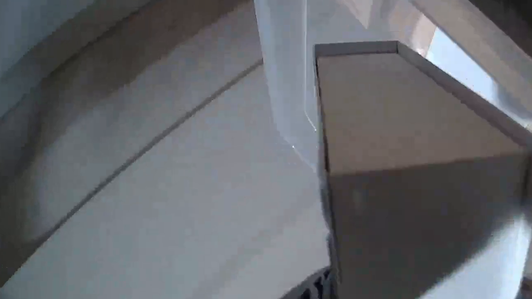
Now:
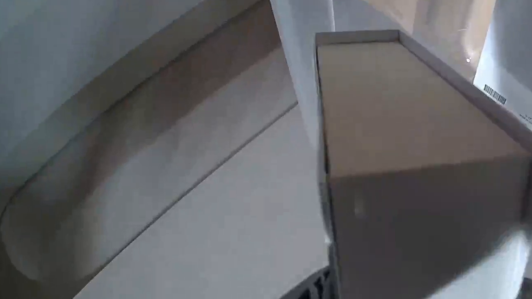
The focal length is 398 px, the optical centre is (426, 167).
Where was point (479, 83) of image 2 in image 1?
hidden
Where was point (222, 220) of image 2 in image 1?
[171, 187]
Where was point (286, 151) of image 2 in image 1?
[235, 120]
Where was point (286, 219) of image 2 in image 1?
[235, 187]
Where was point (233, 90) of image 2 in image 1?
[180, 55]
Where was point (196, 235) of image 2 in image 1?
[145, 201]
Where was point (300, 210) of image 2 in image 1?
[249, 179]
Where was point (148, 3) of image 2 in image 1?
out of view
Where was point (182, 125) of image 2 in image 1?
[128, 89]
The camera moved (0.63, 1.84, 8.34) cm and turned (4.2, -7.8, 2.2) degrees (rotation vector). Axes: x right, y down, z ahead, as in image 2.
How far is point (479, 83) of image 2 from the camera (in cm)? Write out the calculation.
In image 1: hidden, so can't triangulate
Depth ≈ 49.5 cm
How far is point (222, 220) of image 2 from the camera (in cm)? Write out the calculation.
In image 1: (171, 187)
Lens distortion: too large to triangulate
Depth ≈ 127.9 cm
